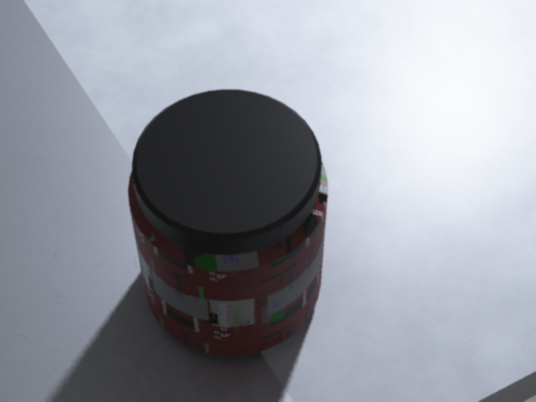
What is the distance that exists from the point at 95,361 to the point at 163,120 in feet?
0.411

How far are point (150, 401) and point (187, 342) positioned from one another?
3.2 cm

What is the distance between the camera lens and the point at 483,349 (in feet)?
1.719

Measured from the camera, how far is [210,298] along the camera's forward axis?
0.473m

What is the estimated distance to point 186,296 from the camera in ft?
1.569

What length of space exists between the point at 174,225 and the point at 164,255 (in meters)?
0.021

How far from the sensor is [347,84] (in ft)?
2.037

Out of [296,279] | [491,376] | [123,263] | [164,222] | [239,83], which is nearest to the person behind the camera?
[164,222]

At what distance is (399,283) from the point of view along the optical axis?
1.789ft

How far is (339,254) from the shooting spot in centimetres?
55.5

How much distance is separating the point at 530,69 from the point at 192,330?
260 mm

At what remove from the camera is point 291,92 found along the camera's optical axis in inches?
24.30

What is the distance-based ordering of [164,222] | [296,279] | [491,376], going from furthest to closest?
[491,376]
[296,279]
[164,222]

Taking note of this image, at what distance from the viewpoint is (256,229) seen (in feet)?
1.449

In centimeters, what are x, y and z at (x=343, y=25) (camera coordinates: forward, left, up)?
(64.7, -4.5, 10.3)

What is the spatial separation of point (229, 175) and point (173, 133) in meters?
0.033

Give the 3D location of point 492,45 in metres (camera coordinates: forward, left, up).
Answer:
(0.638, -0.130, 0.090)

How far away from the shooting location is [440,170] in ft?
1.922

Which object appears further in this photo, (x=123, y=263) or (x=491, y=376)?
(x=123, y=263)

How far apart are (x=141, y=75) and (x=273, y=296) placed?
198 millimetres

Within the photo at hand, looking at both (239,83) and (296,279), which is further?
(239,83)

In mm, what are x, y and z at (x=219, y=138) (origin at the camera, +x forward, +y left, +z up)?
(468, 21, 27)

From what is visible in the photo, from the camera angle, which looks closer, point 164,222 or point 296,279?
point 164,222
